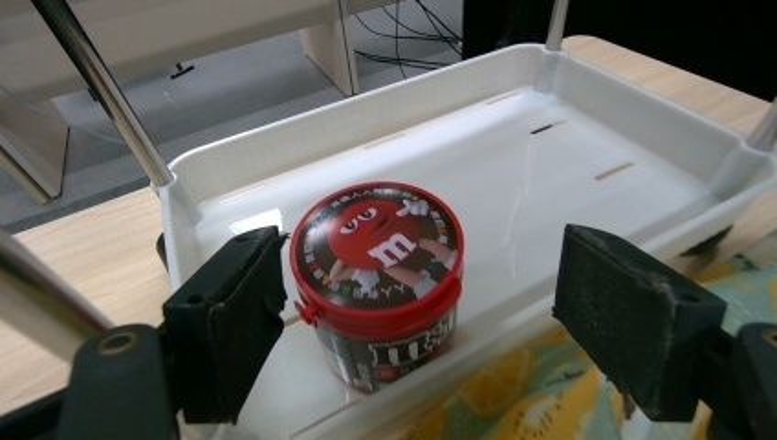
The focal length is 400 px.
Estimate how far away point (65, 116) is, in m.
1.800
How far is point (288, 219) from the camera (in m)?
0.264
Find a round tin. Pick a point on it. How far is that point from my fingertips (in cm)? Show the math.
Where the fingertips would meet: at (422, 246), depth ≈ 11.4 cm
Round tin: at (378, 237), depth ≈ 14.3 cm
Ahead = object depth − fingertip depth = 14.3 − 11.4 = 2.9 cm
Right of the fingertips ≈ -1.3 cm
Down from the fingertips ≈ -0.1 cm
Straight-line distance = √(ahead² + right² + down²) = √(2.9² + (-1.3)² + (-0.1)²) = 3.2 cm
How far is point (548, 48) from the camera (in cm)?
32.4
